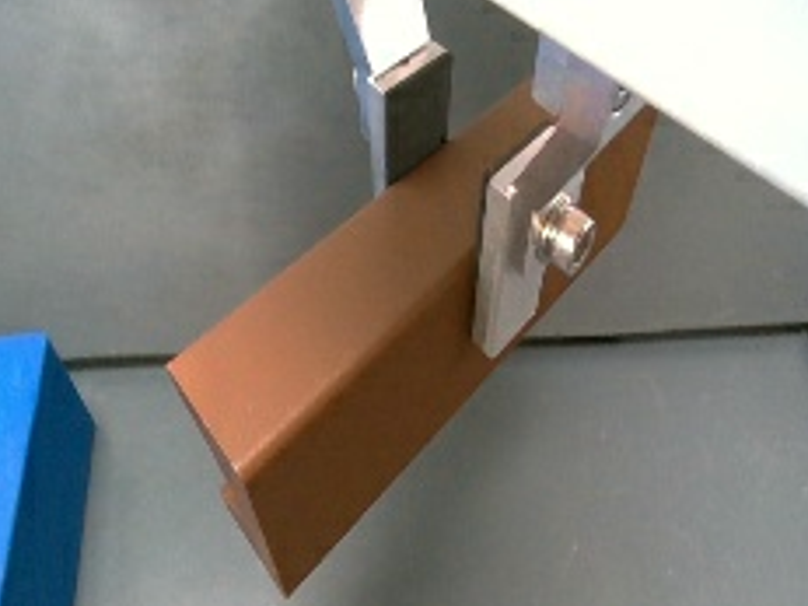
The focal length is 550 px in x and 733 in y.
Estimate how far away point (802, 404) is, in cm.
29.9
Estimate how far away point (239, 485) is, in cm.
11.6
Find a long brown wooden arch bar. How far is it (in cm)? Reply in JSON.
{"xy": [313, 394], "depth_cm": 11.8}
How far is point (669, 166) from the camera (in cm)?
29.1
